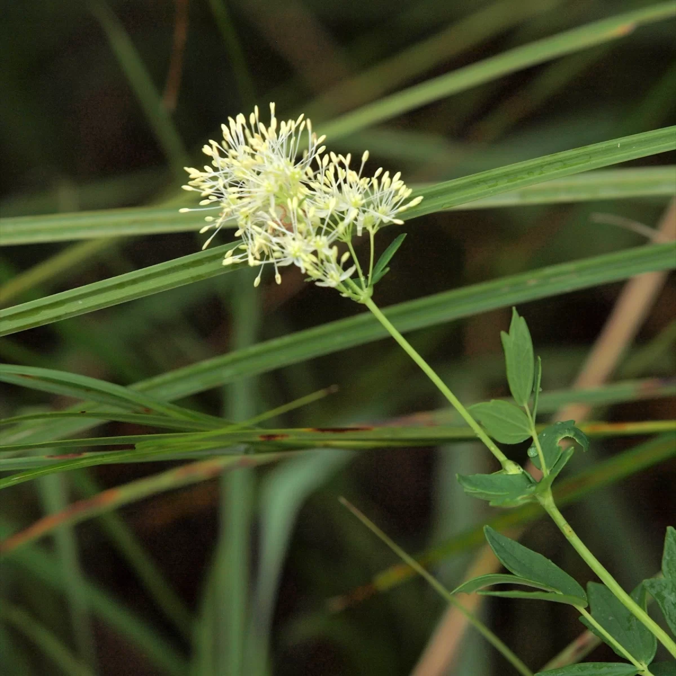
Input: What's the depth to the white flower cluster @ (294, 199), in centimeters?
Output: 17.5 cm
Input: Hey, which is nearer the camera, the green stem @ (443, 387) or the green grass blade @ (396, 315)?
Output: The green stem
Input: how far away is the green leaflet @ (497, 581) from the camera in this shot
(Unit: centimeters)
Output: 16.6 cm
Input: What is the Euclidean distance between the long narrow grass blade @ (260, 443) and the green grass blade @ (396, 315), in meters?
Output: 0.048 m
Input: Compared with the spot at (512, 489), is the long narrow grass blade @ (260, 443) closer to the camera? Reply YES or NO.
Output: NO
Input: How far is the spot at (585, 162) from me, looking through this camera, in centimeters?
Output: 19.7 cm
